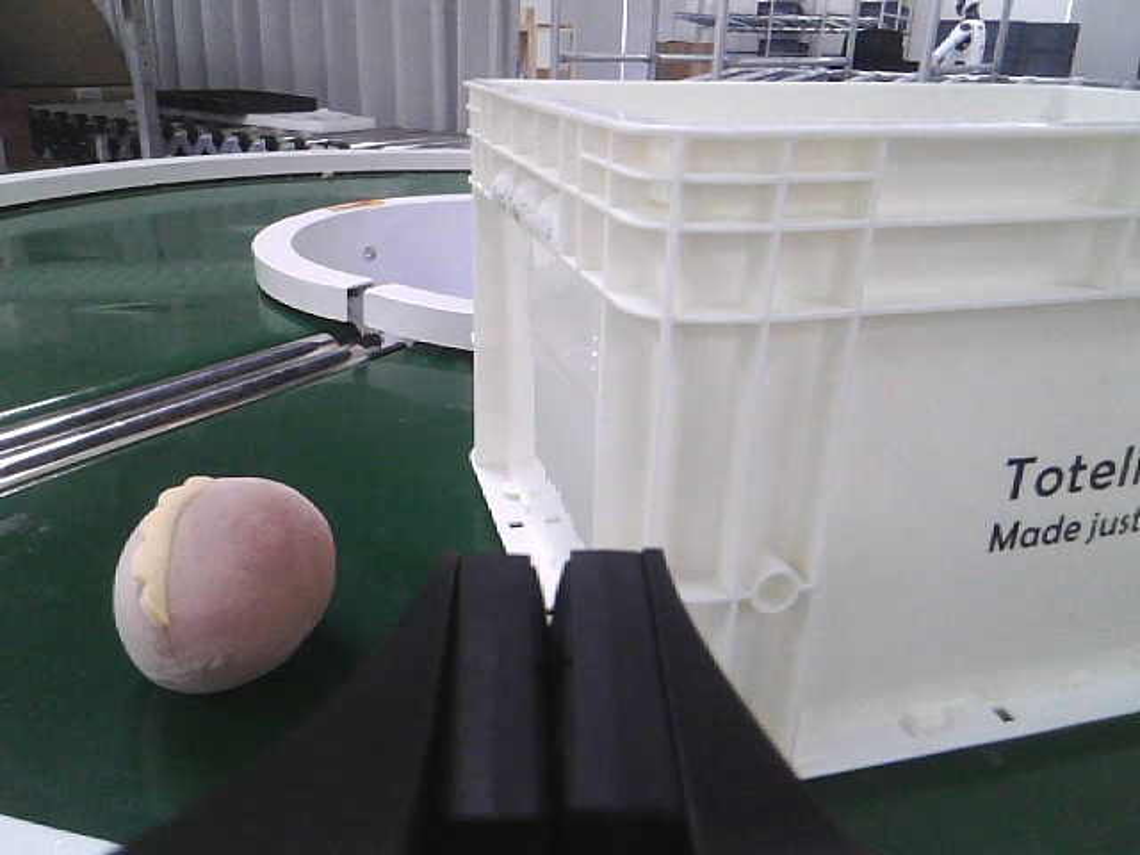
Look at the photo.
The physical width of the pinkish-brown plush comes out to 8 centimeters.
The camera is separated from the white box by 26 centimeters.
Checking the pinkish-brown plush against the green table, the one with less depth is the pinkish-brown plush.
